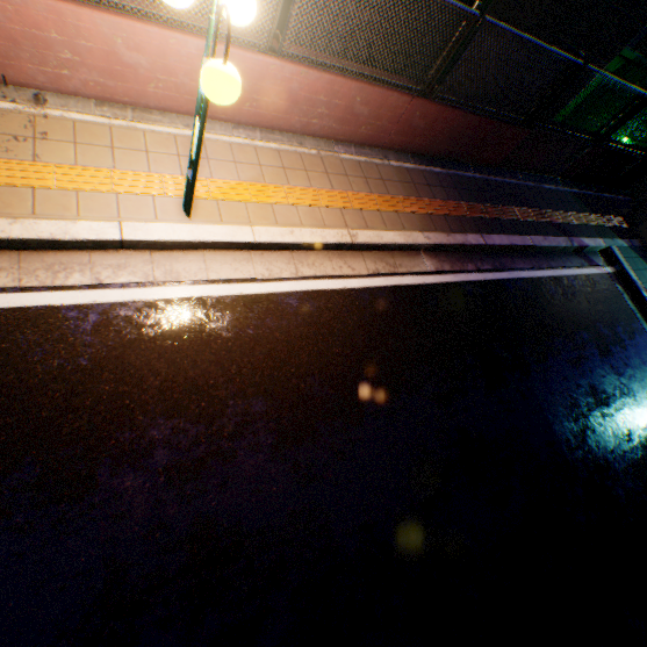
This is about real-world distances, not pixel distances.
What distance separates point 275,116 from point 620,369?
734 centimetres

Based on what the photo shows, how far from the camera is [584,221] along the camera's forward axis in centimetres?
840

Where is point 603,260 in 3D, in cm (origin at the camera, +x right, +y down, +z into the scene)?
(650, -146, 831)

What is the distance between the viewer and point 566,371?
5993 millimetres

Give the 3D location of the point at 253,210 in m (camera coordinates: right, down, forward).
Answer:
(-0.86, -1.41, 4.61)

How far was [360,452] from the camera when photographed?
4.01 meters

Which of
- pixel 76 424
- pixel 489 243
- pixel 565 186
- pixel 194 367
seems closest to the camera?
pixel 76 424

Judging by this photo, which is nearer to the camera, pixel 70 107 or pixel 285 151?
pixel 70 107

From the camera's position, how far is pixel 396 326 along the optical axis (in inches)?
196

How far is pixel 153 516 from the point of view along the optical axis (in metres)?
3.10

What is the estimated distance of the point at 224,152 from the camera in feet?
15.9

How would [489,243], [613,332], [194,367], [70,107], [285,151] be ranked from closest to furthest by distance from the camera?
[194,367] → [70,107] → [285,151] → [489,243] → [613,332]

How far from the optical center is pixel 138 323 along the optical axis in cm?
370

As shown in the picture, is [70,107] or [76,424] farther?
[70,107]

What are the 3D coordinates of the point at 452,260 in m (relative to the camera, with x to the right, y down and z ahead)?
(2.15, -1.05, 6.07)

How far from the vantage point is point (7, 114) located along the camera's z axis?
388 cm

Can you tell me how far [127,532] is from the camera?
9.84 feet

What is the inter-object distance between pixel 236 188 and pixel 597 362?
6671 millimetres

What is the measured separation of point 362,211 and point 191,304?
2.85 meters

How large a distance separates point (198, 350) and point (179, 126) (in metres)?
2.99

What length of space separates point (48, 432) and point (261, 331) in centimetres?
201

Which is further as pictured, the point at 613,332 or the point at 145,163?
the point at 613,332

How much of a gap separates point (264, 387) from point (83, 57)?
156 inches
